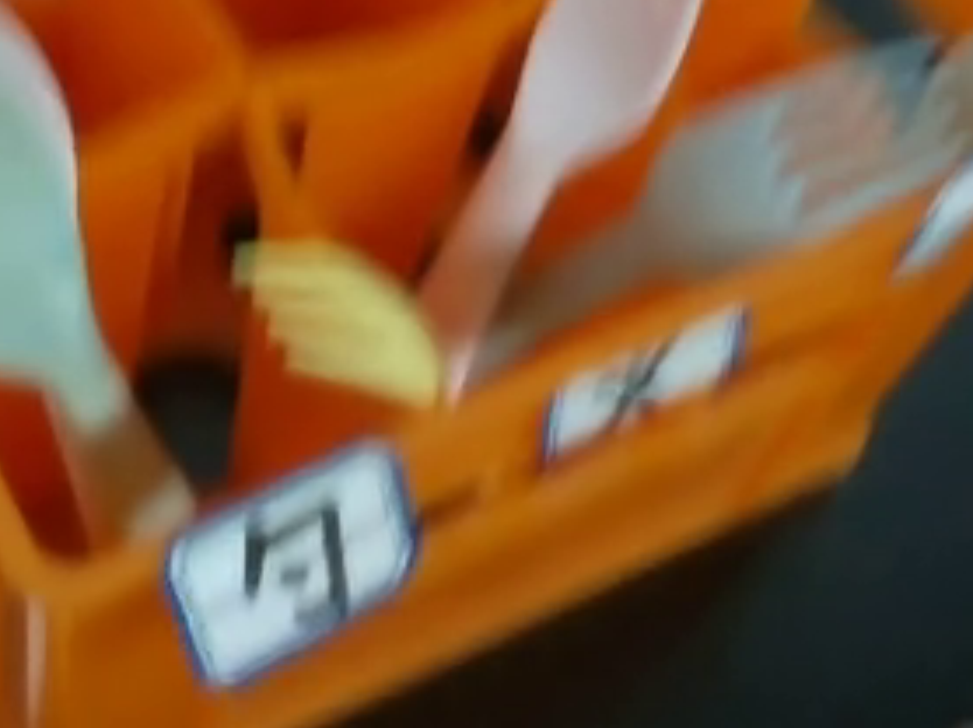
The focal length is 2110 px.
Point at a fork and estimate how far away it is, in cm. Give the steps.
Position in the image: (614, 33)
Opposite edges: (519, 81), (636, 136)
Span in the image = √((636 − 519)² + (136 − 81)²) = 129 px
Real span ≈ 2.5 cm
Distance from the camera = focal length × real span / span in the image = 2110 × 2.5 / 129 = 40.9 cm
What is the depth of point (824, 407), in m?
0.434
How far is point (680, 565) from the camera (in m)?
0.472
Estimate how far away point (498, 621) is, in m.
0.449
